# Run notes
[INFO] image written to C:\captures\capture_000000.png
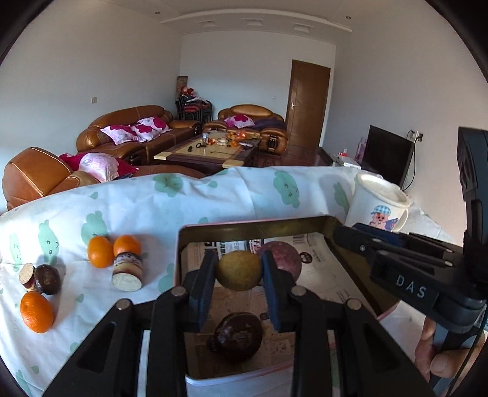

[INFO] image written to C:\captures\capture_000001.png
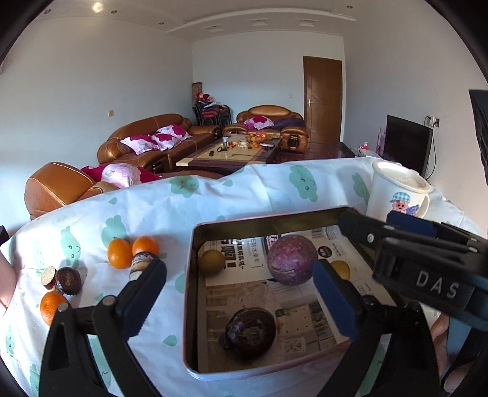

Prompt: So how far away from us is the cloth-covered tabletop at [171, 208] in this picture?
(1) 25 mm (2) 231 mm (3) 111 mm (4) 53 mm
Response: (2) 231 mm

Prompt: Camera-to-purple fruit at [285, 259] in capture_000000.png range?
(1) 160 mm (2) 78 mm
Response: (1) 160 mm

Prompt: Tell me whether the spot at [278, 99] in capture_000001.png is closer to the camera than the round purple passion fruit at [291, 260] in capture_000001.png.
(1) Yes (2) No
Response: (2) No

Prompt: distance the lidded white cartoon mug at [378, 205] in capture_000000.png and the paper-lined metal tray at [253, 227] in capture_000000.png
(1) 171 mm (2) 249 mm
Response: (1) 171 mm

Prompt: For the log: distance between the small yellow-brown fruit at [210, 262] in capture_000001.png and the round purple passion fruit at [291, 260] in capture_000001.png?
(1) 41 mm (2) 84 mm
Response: (2) 84 mm

